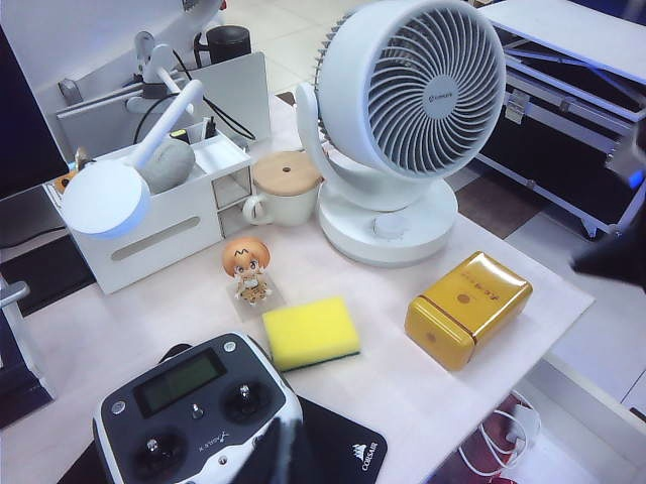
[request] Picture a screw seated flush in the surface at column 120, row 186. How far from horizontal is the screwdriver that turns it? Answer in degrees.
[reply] 58 degrees
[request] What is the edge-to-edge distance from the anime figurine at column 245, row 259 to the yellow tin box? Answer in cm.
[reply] 17 cm
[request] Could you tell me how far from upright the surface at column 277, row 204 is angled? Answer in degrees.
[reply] 5 degrees
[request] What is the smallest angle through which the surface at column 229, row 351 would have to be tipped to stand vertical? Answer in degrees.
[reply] 80 degrees
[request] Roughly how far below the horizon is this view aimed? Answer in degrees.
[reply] 45 degrees
